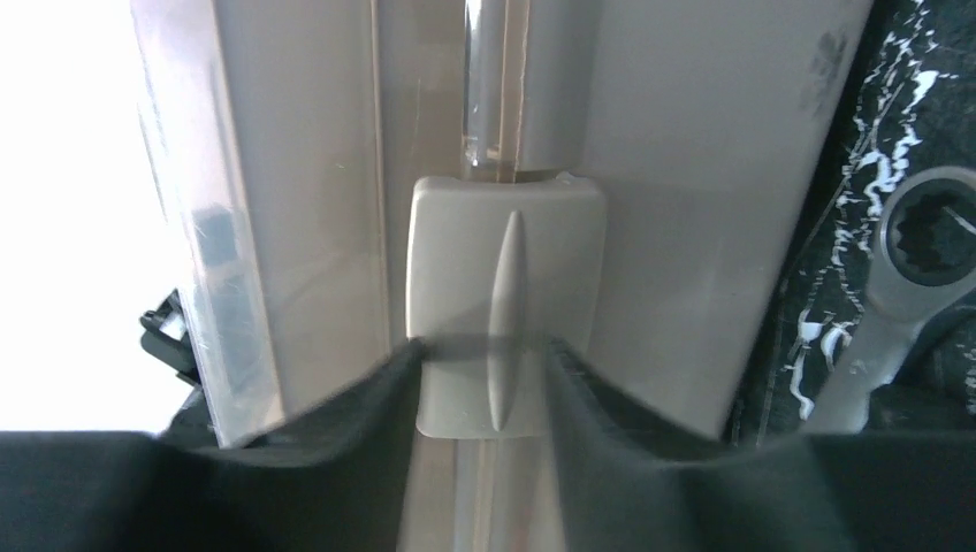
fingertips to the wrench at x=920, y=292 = 114 mm.
